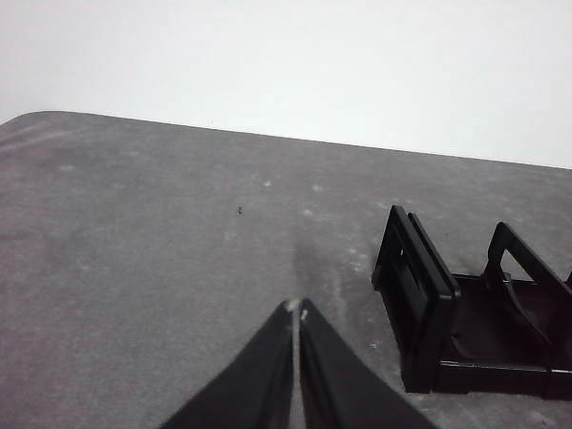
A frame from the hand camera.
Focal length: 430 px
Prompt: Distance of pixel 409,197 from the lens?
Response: 57.3 cm

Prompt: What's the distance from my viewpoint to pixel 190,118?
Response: 72.7 cm

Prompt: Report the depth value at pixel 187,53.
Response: 68.0 cm

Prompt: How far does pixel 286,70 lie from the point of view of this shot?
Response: 68.8 cm

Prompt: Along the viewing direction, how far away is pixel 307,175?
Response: 60.0 cm

